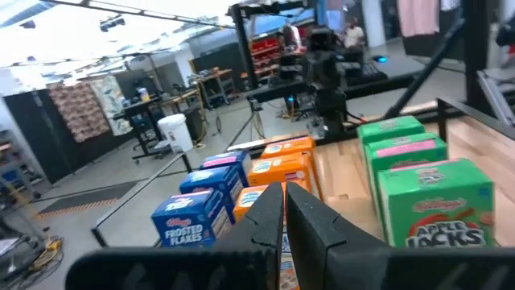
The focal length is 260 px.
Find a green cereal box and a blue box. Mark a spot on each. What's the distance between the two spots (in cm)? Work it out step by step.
Green cereal box: pixel (437, 194), depth ≈ 19.9 cm
Blue box: pixel (190, 217), depth ≈ 27.9 cm
Difference in the image plane ≈ 21.5 cm
Depth difference = 27.9 − 19.9 = 8.0 cm
Distance = √(difference in the image plane² + depth difference²) = √(21.5² + 8.0²) = 22.9 cm
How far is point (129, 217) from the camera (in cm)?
276.7
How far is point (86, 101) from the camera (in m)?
5.35
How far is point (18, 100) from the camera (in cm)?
431.3
